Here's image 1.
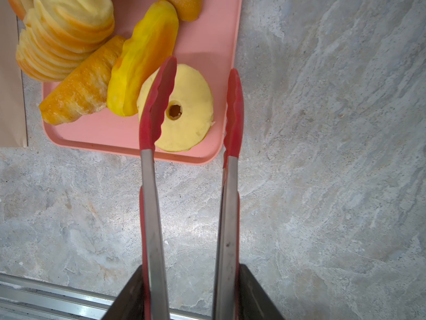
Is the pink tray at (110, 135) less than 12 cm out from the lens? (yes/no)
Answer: No
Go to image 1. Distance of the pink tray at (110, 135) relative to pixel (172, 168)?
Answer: ~10.1 cm
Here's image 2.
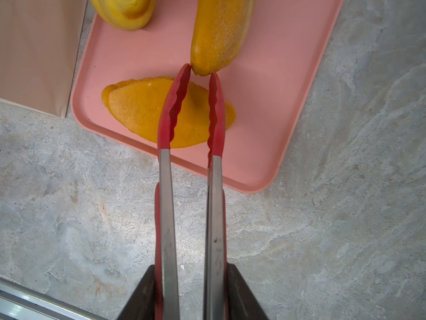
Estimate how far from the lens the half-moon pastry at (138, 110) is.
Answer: ~17.2 cm
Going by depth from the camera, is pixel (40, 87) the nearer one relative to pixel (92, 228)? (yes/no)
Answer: Yes
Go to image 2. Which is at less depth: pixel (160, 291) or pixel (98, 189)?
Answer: Pixel (160, 291)
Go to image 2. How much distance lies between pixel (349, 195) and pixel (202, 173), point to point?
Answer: ~18.6 cm
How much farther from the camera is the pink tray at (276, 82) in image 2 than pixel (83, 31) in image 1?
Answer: 7.3 cm
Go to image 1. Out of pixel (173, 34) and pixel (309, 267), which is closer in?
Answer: Pixel (173, 34)
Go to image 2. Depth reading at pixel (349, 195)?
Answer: ~24.4 cm
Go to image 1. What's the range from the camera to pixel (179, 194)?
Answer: ~25.3 cm
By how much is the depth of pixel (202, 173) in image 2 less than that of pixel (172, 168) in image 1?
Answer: 3.4 cm
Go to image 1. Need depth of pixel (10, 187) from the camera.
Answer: ~26.2 cm
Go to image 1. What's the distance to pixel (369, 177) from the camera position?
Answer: ~24.5 cm
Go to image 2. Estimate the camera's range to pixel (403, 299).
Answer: ~24.6 cm
